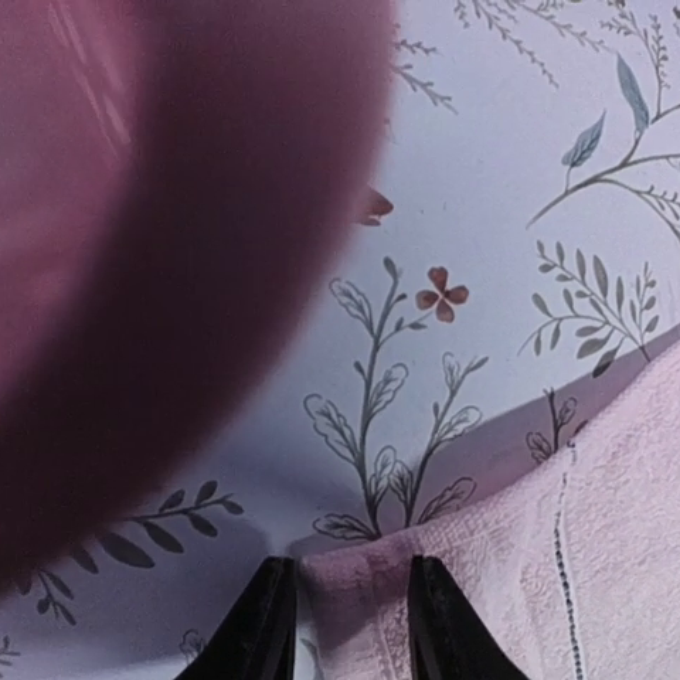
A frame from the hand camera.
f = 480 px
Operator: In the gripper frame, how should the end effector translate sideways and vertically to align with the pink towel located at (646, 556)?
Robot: right 3.8 inches, down 1.3 inches
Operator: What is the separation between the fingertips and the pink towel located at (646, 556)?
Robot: 4.1 inches
